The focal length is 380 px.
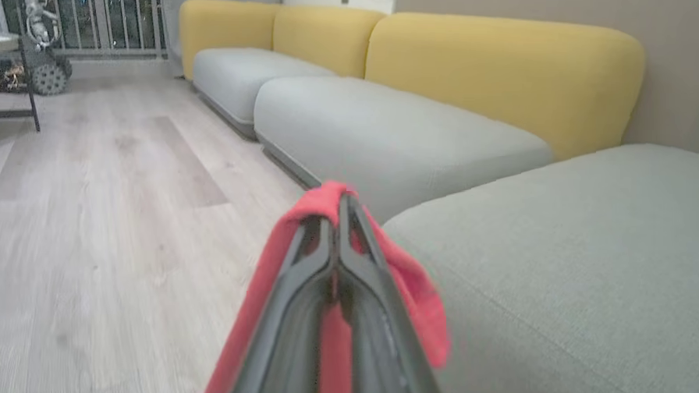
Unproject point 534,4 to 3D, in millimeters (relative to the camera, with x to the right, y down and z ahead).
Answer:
(727, -755, 1433)

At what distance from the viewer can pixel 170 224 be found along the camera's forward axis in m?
1.182

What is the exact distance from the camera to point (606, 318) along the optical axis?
44.5cm

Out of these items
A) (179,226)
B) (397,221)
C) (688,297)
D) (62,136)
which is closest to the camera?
(688,297)

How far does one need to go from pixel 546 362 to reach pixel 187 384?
607mm

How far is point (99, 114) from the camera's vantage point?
210.8cm

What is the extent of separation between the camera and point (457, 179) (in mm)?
920

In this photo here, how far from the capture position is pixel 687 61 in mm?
1080

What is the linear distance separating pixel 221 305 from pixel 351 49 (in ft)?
5.079

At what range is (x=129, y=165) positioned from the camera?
60.83 inches

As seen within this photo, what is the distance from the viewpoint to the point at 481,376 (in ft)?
1.617

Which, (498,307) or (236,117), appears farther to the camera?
(236,117)

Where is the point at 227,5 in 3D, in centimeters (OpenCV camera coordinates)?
(-87.2, -136.4, 258.7)

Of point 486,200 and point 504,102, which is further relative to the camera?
point 504,102

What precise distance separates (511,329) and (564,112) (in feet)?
3.045

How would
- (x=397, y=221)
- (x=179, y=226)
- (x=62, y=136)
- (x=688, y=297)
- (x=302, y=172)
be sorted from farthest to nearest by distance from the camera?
(x=62, y=136), (x=302, y=172), (x=179, y=226), (x=397, y=221), (x=688, y=297)

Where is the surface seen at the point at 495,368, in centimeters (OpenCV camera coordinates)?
(17.4, 20.5, 47.5)

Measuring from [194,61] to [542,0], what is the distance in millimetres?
2149

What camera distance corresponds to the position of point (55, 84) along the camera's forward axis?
7.998 feet

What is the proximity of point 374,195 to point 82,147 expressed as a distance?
1.425 metres

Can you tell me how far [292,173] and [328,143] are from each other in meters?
0.407

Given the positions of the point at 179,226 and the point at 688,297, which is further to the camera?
the point at 179,226

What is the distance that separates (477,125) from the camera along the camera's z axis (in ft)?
3.789
